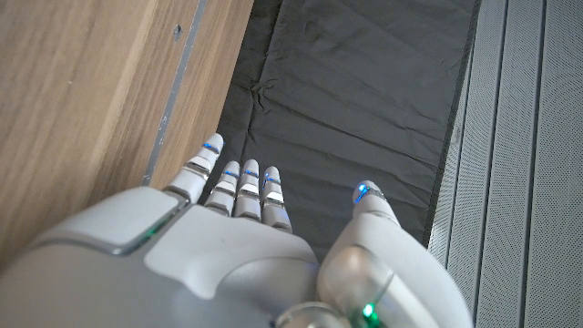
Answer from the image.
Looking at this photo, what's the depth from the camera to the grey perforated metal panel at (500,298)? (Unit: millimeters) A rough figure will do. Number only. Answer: 1089
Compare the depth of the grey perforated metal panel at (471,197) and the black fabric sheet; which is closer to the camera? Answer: black fabric sheet
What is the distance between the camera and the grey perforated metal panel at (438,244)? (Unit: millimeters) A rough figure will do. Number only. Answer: 1485
